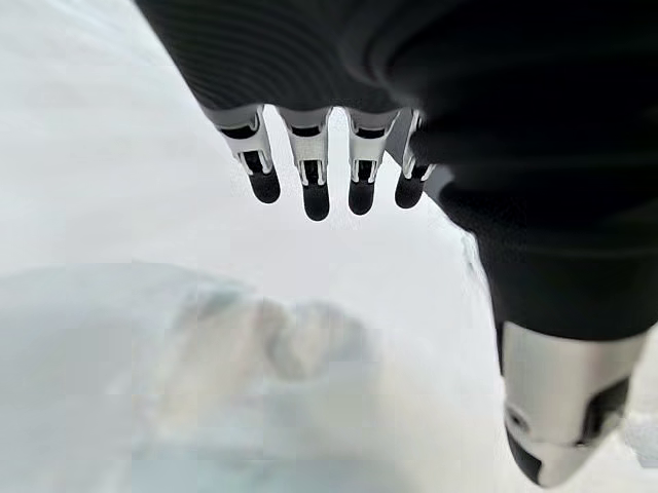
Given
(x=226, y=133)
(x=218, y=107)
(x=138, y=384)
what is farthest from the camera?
(x=138, y=384)

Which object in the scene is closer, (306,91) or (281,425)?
(306,91)

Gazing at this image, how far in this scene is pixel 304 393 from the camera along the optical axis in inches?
7.55

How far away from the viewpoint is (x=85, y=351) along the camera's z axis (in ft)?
0.53

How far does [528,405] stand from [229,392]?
150 millimetres

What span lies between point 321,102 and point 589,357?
79 mm

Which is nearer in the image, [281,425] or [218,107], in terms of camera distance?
[218,107]

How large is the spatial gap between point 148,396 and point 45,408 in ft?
0.13

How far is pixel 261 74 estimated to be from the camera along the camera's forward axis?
0.232ft

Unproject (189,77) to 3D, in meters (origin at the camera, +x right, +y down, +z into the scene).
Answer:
(-0.034, -0.044, 0.076)

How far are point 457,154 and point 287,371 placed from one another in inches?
6.66

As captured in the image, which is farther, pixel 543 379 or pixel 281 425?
pixel 281 425

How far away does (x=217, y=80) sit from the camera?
0.07 m

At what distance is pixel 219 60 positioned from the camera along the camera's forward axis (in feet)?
0.22

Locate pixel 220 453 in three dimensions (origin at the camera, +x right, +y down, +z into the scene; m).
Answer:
(-0.057, 0.093, 0.160)

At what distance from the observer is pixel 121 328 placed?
0.17 m

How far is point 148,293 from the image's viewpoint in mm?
189

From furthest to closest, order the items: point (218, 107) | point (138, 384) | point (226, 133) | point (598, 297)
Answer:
1. point (138, 384)
2. point (226, 133)
3. point (218, 107)
4. point (598, 297)

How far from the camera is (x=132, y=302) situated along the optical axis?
0.18 meters

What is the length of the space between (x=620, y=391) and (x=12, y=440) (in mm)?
212

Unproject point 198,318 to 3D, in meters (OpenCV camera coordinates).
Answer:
(-0.082, 0.032, 0.192)

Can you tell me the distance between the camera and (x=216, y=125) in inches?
4.19
